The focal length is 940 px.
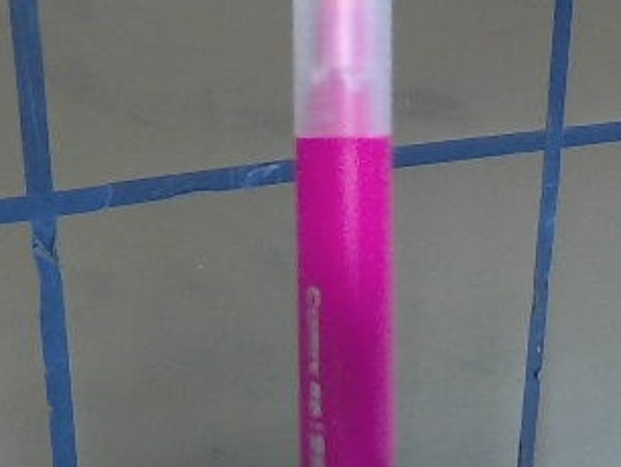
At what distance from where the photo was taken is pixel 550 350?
19.25 inches

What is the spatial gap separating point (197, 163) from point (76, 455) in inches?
5.20

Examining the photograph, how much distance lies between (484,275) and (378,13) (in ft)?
1.060

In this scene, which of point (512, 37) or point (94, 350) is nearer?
point (94, 350)

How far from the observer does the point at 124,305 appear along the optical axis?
14.95 inches

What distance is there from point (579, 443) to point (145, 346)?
10.19 inches

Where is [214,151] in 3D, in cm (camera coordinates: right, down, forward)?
(-3.9, -3.3, 37.5)

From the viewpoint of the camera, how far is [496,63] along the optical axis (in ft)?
1.379

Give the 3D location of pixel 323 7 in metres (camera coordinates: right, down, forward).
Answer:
(0.002, -0.034, 0.143)

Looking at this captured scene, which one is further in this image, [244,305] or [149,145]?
[244,305]

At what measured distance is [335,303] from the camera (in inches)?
5.67

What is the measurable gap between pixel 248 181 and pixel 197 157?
2.5 cm

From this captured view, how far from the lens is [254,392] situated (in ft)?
1.376

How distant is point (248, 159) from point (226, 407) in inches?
4.39

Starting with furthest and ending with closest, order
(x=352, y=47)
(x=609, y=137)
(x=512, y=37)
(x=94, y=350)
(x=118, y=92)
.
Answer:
(x=609, y=137)
(x=512, y=37)
(x=94, y=350)
(x=118, y=92)
(x=352, y=47)

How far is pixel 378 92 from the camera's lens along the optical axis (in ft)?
0.473

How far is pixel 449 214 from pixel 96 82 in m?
0.175

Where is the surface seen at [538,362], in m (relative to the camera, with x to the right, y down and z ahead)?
(0.116, 0.066, 0.488)

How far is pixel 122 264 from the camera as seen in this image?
374 millimetres

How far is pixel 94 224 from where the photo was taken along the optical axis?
14.31 inches

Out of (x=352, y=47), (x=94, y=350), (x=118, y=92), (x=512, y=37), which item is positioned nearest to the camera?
(x=352, y=47)

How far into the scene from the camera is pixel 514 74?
0.426 meters

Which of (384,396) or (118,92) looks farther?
(118,92)
